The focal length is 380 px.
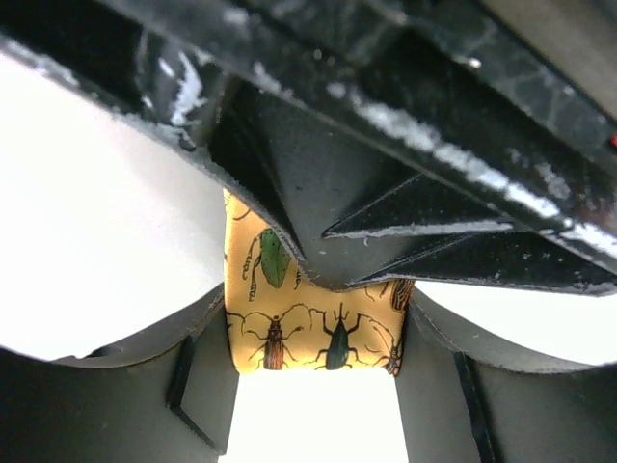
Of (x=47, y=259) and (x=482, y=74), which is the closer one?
(x=482, y=74)

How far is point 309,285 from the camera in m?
0.115

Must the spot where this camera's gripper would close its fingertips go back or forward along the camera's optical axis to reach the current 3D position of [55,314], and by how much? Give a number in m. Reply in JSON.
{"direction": "forward", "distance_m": 0.024}

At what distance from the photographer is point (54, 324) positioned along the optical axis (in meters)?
0.176

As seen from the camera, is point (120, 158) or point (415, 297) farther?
point (120, 158)

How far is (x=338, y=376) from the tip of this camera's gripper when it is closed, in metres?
0.049

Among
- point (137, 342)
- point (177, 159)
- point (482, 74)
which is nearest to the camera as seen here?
point (482, 74)

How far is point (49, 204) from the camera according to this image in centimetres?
15.6

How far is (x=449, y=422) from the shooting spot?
75mm

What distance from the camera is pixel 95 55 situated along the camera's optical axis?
3.4 cm

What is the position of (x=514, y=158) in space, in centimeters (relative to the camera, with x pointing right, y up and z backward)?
(1.9, 0.7, -3.6)

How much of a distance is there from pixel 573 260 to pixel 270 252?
0.253ft

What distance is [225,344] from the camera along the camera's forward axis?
4.39 inches

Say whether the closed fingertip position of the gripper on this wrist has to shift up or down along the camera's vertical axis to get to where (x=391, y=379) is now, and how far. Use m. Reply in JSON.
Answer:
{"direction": "down", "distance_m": 0.045}

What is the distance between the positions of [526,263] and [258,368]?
0.272 feet

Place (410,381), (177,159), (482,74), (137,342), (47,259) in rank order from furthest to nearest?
(47,259) → (177,159) → (410,381) → (137,342) → (482,74)

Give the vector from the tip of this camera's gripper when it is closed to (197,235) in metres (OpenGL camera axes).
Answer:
(-0.048, 0.018, -0.004)

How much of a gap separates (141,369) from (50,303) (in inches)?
5.71

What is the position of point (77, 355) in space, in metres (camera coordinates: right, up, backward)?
(-0.114, -0.060, -0.180)

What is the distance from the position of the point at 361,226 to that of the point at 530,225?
0.033m

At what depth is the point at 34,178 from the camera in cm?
15.3

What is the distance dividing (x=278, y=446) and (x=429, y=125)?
0.193 m

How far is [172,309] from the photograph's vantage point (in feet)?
0.544

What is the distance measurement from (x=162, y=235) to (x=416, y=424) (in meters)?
0.117

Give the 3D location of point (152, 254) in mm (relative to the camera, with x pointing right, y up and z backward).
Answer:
(-68, -9, -158)

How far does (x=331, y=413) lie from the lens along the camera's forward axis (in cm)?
17.4
